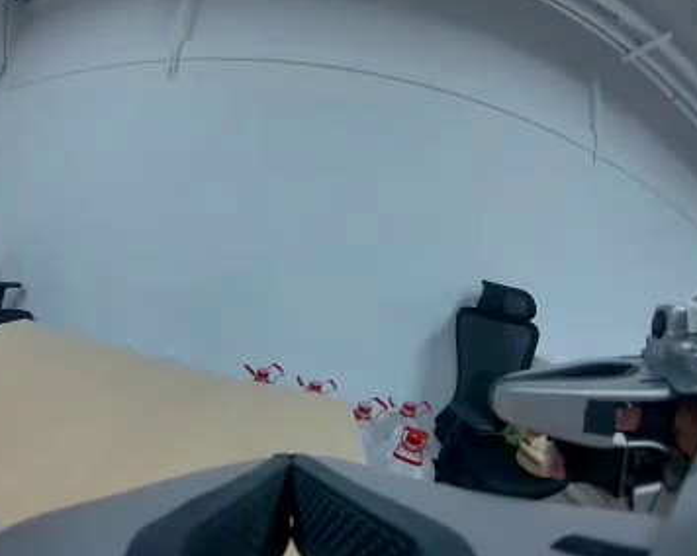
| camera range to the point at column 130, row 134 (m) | 1.29 |
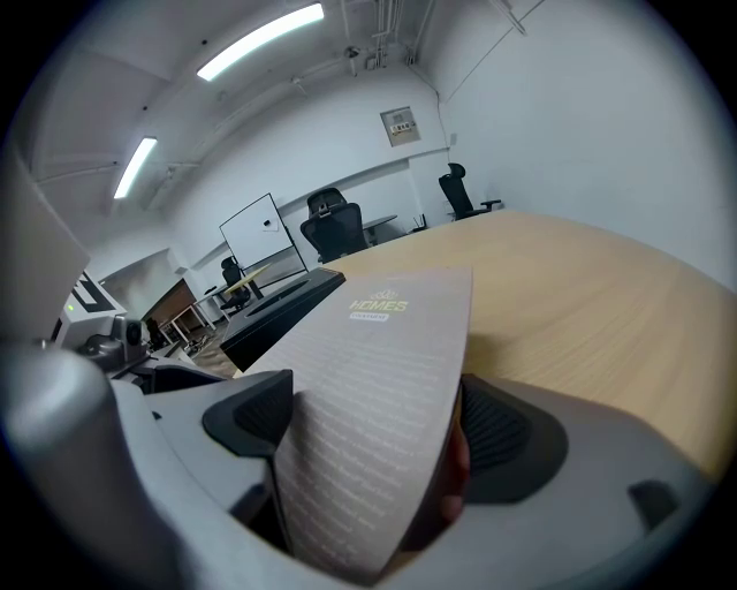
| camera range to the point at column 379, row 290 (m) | 0.14 |
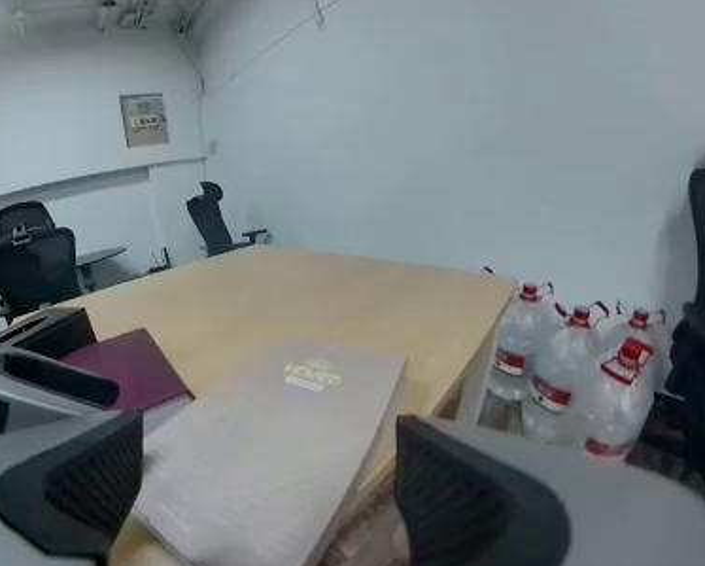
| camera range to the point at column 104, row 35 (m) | 1.47 |
